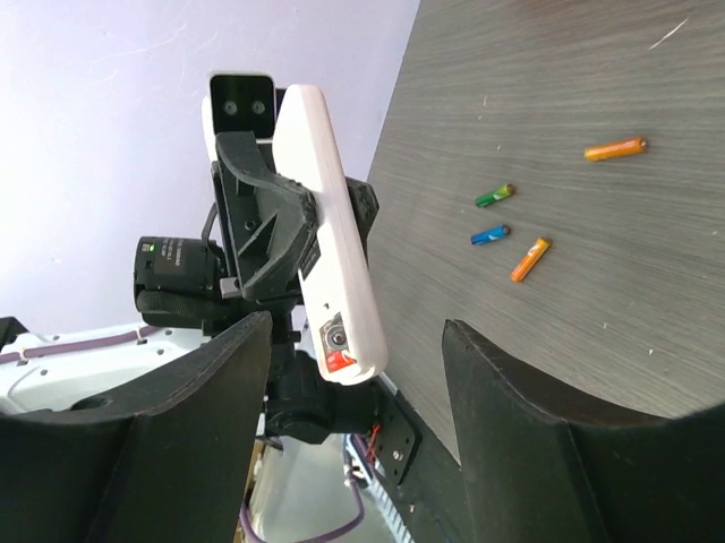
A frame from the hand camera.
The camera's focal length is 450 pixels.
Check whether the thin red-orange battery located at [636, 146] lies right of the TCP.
yes
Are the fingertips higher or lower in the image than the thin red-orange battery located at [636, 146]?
In the image, the fingertips appear lower than the thin red-orange battery located at [636, 146].
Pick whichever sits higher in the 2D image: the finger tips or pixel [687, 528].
In the 2D image, the finger tips appear higher than pixel [687, 528].
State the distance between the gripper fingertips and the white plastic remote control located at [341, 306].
That's about 25 millimetres.
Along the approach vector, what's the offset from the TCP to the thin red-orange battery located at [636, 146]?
173 millimetres ahead.
